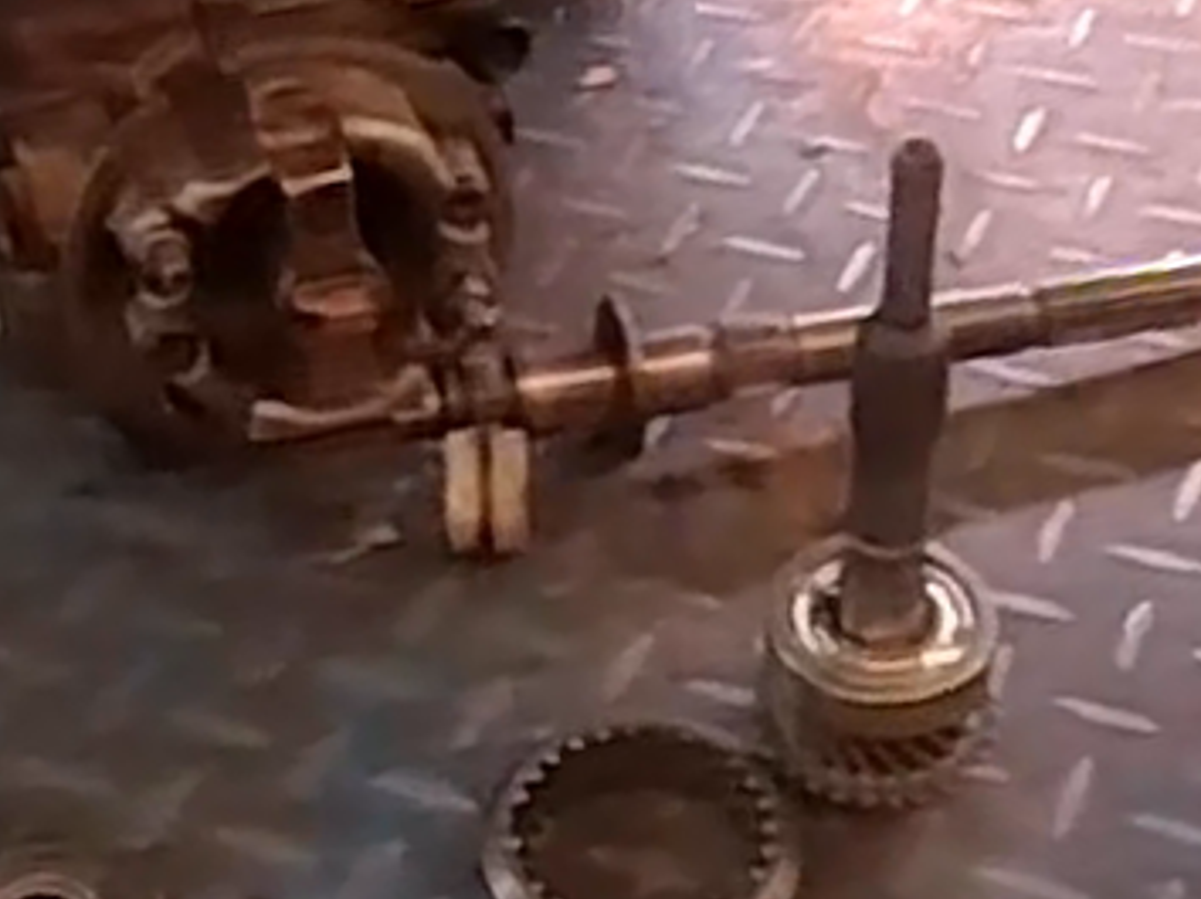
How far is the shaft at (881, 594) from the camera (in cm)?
49.5
